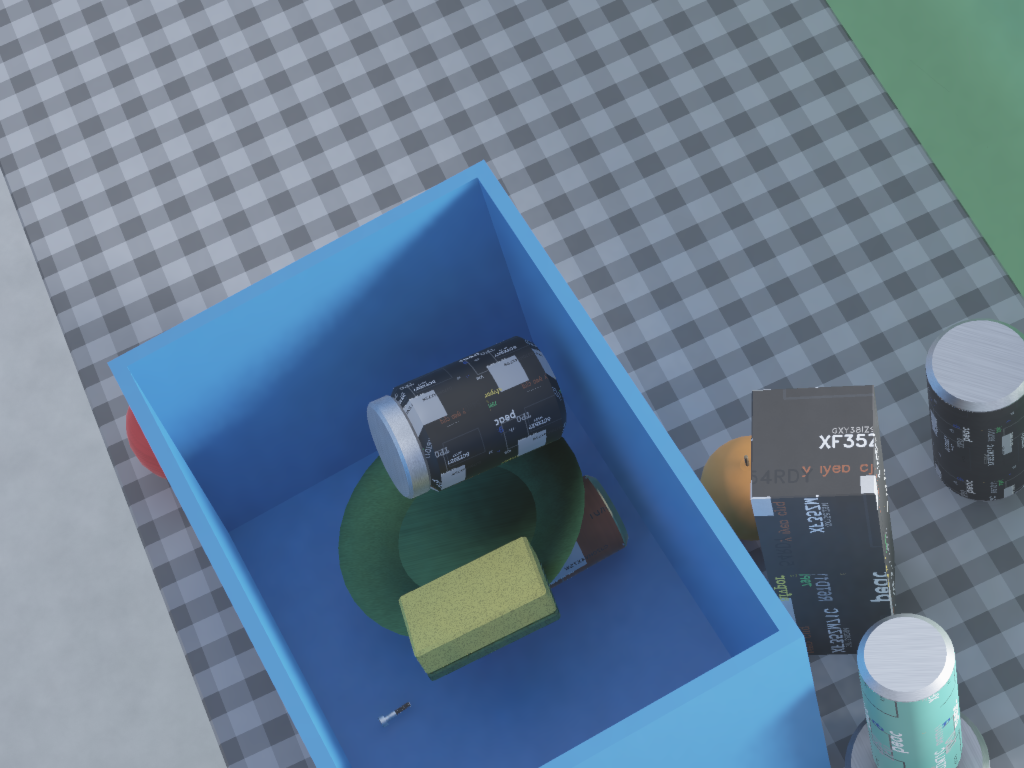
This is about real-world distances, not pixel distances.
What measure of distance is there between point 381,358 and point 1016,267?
624 millimetres

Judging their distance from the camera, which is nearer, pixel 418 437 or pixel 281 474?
pixel 418 437

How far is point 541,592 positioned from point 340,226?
0.424 m

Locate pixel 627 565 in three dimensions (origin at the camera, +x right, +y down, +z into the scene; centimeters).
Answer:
(7.5, 11.7, 160.9)

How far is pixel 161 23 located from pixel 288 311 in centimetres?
48.3

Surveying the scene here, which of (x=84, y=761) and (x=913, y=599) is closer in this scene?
(x=913, y=599)

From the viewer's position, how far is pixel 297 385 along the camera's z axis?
1592 mm

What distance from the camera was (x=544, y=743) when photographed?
5.105 feet

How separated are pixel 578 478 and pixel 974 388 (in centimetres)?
24.9

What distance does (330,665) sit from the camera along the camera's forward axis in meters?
1.612

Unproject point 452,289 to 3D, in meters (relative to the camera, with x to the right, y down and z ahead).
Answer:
(-0.038, -0.060, 1.594)

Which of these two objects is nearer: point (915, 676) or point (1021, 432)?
point (915, 676)

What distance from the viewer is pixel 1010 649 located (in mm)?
1534

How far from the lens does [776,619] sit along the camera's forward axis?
4.367 feet

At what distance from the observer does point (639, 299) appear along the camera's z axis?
171.7cm

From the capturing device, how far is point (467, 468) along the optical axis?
1.521 metres

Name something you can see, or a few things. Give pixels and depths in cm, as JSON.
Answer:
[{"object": "sponge", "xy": [478, 608], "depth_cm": 148.6}, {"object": "jar", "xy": [467, 417], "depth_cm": 150.9}]

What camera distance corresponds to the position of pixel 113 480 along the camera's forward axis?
2.859m
